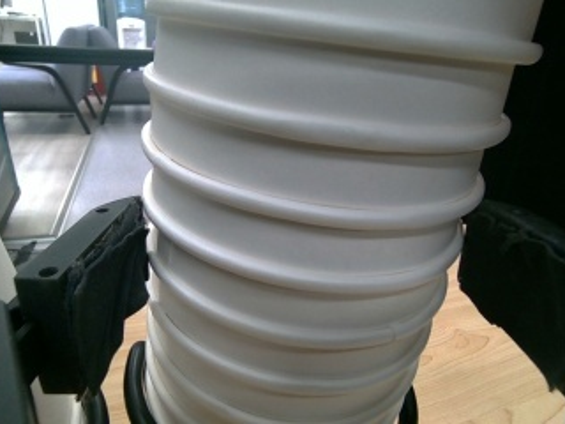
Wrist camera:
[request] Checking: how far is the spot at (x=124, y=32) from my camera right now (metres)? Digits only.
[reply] 4.146
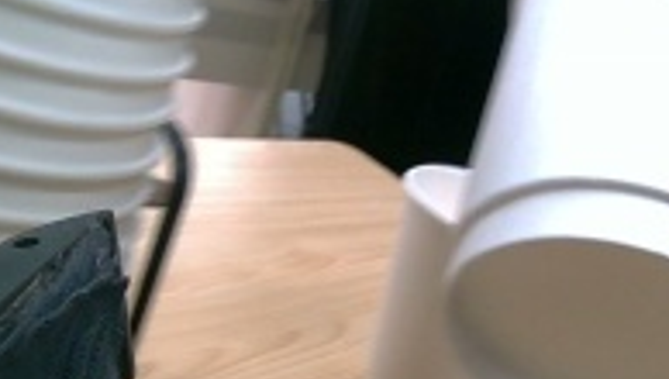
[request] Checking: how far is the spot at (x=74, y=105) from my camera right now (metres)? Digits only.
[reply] 0.192
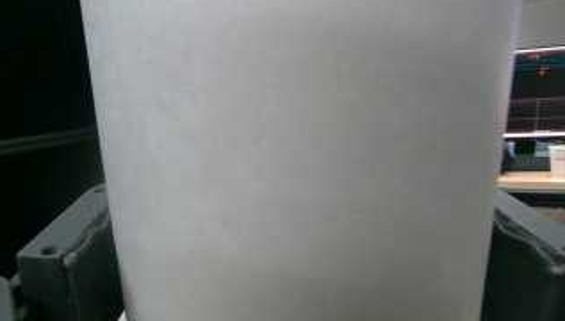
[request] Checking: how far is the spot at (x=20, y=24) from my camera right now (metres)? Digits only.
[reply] 1.050
